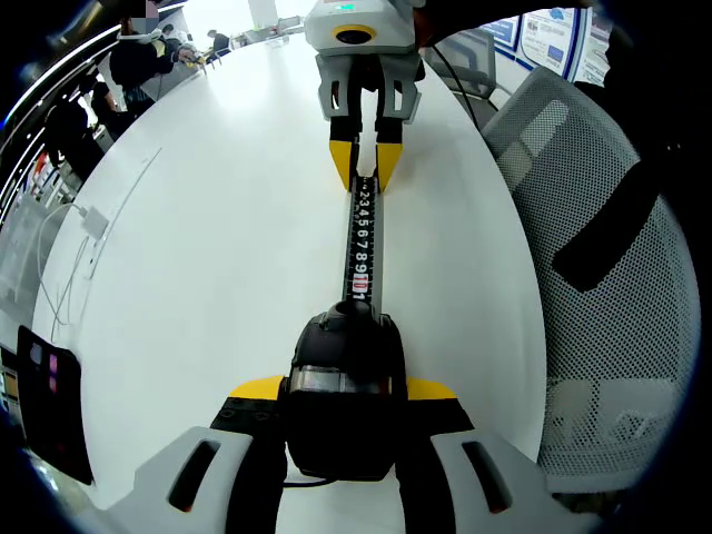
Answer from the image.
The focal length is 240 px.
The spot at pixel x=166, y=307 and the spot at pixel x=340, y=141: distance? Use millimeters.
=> ~228 mm
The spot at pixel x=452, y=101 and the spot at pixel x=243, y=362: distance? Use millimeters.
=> ~488 mm
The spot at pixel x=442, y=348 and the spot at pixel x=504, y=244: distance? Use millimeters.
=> ~122 mm
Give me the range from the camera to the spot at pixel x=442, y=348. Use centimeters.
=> ~16.2 cm
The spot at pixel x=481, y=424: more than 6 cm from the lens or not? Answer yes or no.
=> yes
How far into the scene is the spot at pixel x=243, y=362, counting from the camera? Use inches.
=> ~6.2 in
